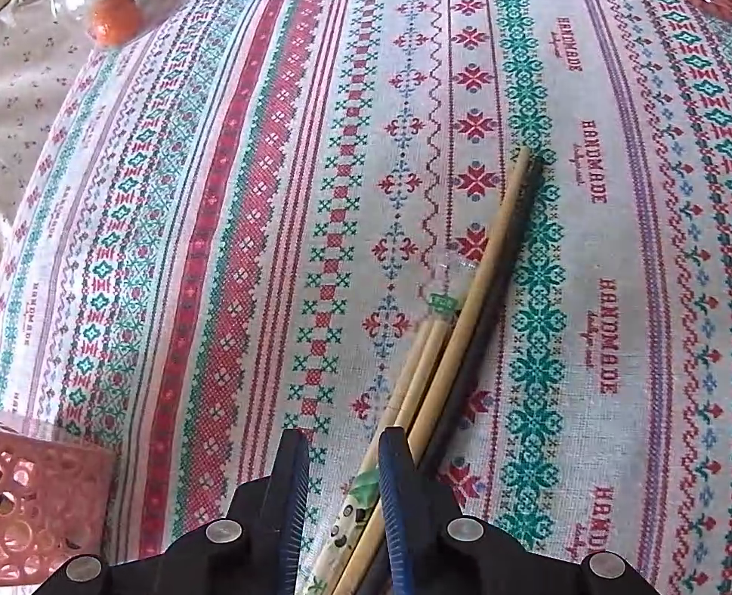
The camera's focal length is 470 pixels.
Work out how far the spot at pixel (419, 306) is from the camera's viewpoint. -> 16.5 cm.
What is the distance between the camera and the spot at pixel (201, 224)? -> 21.0 cm from the camera.
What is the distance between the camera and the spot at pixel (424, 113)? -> Approximately 19.3 cm.
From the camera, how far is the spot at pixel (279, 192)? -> Somewhere near 20.2 cm.
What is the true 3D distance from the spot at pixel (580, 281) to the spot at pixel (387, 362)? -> About 7.4 cm, straight-line.
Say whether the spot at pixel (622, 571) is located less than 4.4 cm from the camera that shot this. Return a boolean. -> false
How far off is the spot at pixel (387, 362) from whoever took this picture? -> Close to 16.2 cm.
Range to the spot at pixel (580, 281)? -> 15.0 cm from the camera.
